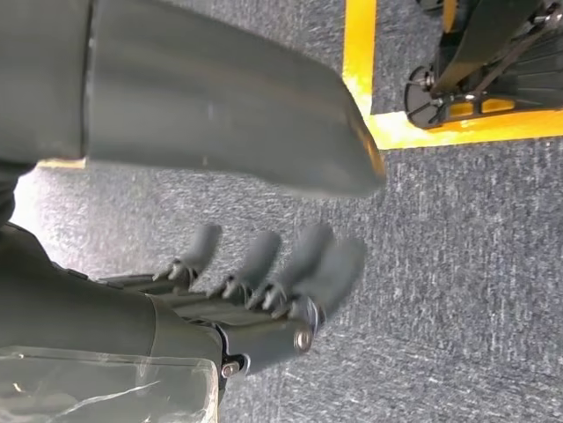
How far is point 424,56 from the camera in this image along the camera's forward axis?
561mm

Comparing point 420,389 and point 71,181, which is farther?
point 71,181

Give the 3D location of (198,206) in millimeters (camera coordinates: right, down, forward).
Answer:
(-194, -11, 880)

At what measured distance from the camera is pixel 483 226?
0.493 meters

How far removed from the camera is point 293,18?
0.718 m

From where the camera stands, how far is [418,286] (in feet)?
1.784

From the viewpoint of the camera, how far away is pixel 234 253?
2.606 ft

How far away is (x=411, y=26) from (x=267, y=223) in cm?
40.7

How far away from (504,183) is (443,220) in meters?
0.087

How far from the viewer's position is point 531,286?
0.457m

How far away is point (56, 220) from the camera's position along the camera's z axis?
140.1 cm

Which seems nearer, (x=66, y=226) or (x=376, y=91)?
(x=376, y=91)

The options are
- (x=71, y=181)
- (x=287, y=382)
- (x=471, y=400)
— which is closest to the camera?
(x=471, y=400)

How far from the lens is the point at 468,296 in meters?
0.501

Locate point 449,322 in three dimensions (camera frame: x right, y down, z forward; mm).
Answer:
(227, 150, 515)

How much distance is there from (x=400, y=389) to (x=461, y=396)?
0.276ft

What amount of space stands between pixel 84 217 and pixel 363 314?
41.64 inches

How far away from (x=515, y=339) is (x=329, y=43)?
20.98 inches

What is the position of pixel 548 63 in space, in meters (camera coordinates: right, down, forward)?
(0.305, -0.170, 0.440)

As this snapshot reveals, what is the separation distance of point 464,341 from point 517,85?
32.6 cm

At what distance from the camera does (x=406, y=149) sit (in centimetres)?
56.7

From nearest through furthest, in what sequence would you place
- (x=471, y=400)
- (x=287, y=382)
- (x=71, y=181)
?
(x=471, y=400) → (x=287, y=382) → (x=71, y=181)

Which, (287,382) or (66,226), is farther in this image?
(66,226)
